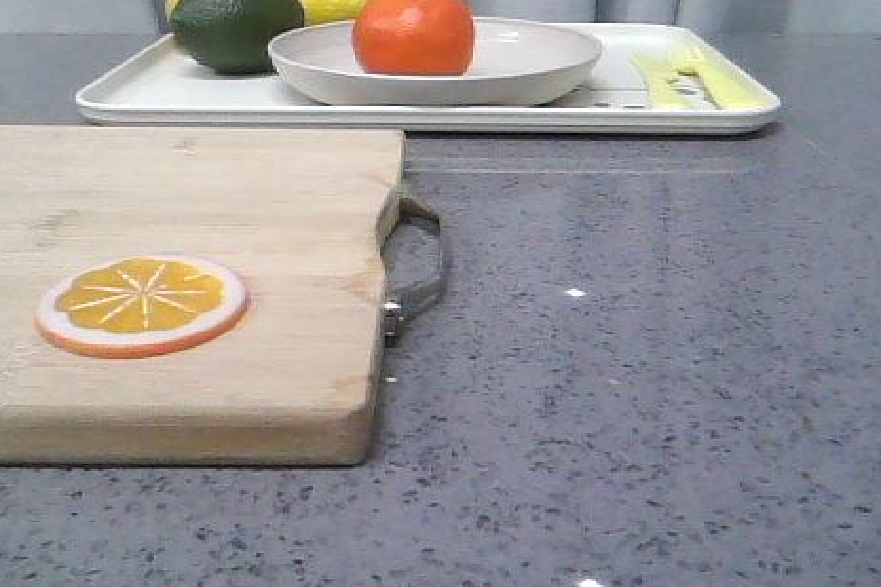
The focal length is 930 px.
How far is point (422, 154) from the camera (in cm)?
48.3
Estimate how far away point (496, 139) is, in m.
0.48
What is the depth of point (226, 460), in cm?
22.3
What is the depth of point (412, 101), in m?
0.47
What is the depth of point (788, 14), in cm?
81.9
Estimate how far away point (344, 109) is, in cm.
48.0
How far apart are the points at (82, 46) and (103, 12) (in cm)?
3.4
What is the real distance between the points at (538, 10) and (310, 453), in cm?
60.1
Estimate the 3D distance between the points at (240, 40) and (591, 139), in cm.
23.3
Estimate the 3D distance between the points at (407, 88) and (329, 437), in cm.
28.1
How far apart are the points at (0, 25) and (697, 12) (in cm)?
56.8
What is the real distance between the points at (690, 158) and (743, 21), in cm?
36.9
